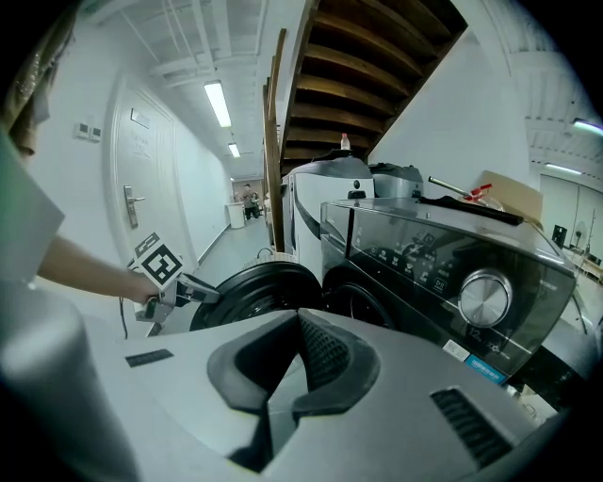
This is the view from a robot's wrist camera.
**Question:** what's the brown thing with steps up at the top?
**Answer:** a wooden staircase

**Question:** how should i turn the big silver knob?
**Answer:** grip it around its rim and rotate it gently without pushing hard on the panel.

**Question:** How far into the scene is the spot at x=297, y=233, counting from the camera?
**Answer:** 0.99 m

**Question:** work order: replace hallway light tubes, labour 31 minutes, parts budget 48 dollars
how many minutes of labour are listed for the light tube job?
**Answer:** the work order lists 31 minutes of labour.

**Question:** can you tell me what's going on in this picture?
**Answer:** a gripper camera looks at a dark appliance with its round door open, while someone's arm reaches in from the left near a hallway and a wooden staircase.

